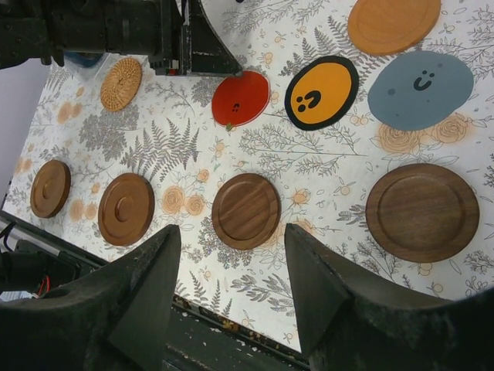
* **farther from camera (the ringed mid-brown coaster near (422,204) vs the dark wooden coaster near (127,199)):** the dark wooden coaster
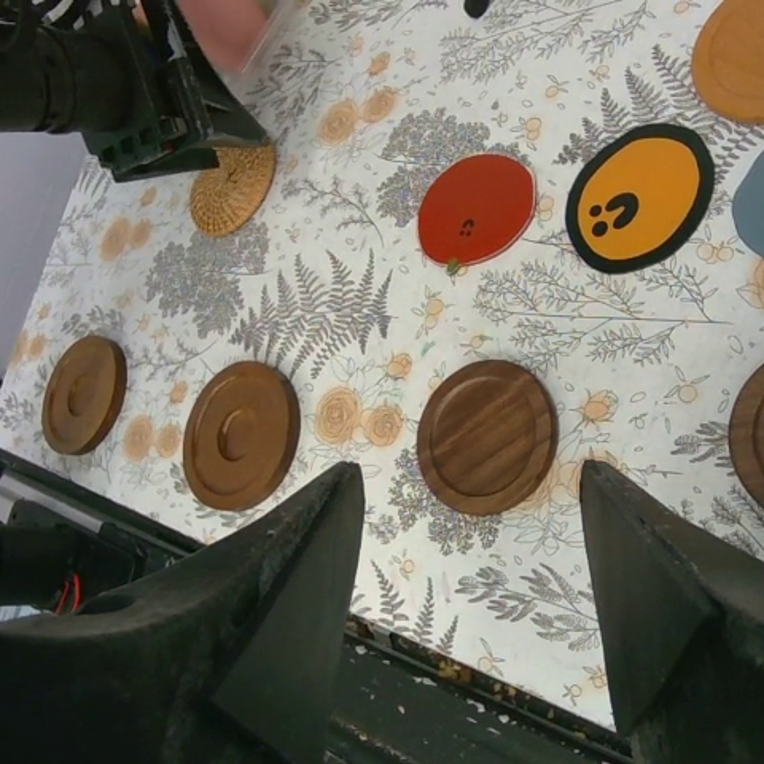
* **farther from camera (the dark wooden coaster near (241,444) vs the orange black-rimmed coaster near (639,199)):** the dark wooden coaster
